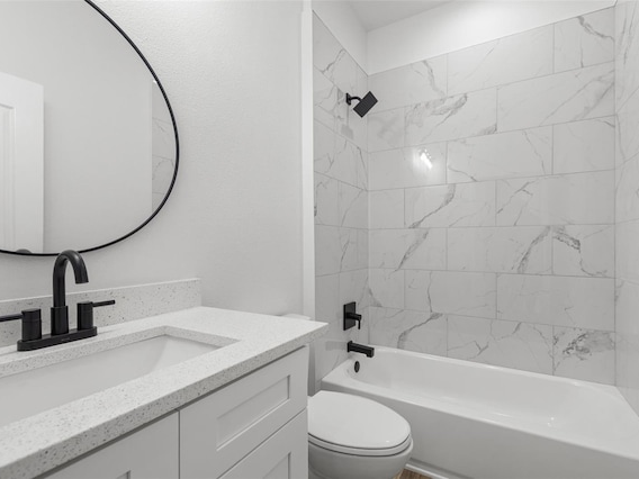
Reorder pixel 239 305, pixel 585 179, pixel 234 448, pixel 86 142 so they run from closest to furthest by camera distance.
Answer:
1. pixel 234 448
2. pixel 86 142
3. pixel 239 305
4. pixel 585 179

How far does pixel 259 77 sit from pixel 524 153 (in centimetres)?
162

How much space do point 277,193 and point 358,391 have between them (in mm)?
1146

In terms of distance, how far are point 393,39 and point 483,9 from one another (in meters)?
0.61

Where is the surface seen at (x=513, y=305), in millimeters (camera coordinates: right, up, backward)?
(1220, -413, -2030)

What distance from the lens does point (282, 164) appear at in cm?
173

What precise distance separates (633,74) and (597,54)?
0.42 m

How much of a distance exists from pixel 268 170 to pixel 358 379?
1.49m

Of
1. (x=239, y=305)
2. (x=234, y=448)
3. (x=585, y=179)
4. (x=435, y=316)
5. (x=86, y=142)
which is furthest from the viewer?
(x=435, y=316)

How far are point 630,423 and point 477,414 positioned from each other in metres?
0.67

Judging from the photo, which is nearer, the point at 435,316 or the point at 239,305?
the point at 239,305

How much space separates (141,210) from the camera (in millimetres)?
1060

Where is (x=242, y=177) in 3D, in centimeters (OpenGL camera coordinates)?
(-33, 27, -146)

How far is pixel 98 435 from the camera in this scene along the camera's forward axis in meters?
0.44

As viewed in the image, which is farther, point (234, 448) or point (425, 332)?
point (425, 332)

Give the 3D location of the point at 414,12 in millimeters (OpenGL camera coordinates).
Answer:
(681, 1616, -2335)

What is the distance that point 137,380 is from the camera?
1.91ft

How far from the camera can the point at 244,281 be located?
57.8 inches

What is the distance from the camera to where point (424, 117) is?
2.31 meters

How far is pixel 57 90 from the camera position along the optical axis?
0.89m

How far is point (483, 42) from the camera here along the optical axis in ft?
7.00

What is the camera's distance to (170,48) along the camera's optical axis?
1.16 metres
